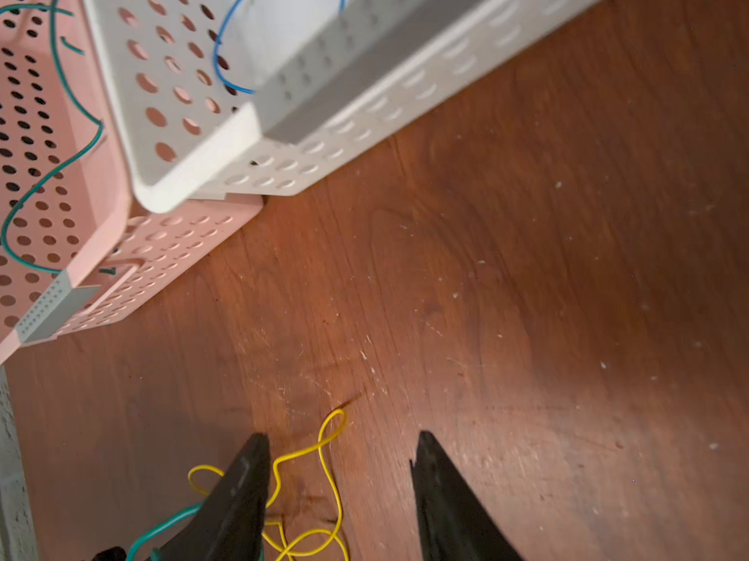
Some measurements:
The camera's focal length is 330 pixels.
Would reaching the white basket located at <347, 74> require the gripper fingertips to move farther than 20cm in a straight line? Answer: No.
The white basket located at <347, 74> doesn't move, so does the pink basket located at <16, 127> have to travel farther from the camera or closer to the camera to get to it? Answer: Closer.
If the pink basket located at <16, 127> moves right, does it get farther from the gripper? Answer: No.
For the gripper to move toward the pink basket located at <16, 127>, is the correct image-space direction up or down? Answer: Up.
